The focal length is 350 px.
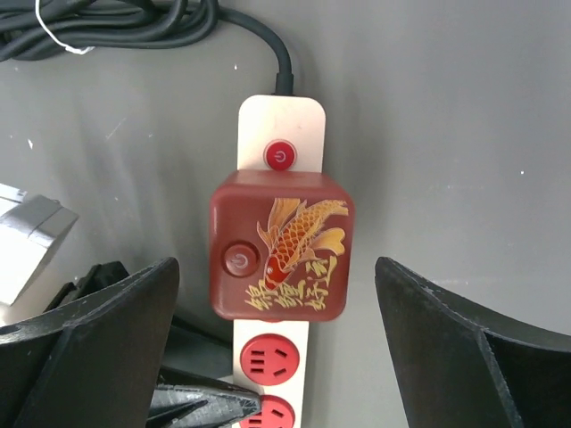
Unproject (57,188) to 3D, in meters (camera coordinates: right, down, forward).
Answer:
(-0.172, -0.021, 0.261)

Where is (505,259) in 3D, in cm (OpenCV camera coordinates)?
(13.2, 2.6, 20.7)

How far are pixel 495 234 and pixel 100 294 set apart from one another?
0.207 meters

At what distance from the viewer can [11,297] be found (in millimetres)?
155

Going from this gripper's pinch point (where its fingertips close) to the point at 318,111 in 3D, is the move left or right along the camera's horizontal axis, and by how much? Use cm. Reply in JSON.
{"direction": "right", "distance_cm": 2.1}

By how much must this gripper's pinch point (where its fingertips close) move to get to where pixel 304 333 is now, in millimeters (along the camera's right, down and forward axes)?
(16, 52, 66)

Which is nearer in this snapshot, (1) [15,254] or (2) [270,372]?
(1) [15,254]

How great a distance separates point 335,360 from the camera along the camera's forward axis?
0.808 ft

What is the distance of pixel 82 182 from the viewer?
25.6 cm

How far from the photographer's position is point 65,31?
21.3cm

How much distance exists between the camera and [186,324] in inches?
10.14

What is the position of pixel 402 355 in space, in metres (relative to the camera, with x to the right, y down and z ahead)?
(0.039, 0.046, 0.116)

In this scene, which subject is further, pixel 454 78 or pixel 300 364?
pixel 300 364

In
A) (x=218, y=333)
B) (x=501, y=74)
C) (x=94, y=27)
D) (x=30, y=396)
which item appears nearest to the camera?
(x=30, y=396)

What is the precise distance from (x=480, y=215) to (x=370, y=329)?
0.331 feet

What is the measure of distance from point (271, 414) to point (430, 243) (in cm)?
15.1

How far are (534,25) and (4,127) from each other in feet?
1.147

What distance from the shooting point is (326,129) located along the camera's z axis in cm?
21.1

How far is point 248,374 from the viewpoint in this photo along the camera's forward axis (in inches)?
8.70

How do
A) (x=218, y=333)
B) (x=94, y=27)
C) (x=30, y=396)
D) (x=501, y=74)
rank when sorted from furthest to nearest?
(x=218, y=333)
(x=94, y=27)
(x=501, y=74)
(x=30, y=396)

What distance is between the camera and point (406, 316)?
0.370 ft

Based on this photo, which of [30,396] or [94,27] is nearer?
[30,396]

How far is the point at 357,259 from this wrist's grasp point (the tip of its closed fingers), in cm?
9.2

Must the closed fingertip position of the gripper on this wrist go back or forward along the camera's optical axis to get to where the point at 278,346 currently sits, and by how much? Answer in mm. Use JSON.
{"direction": "forward", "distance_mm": 68}

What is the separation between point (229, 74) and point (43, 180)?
0.168m

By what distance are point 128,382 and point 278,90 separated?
157 millimetres

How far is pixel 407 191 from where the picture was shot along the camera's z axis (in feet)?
0.687
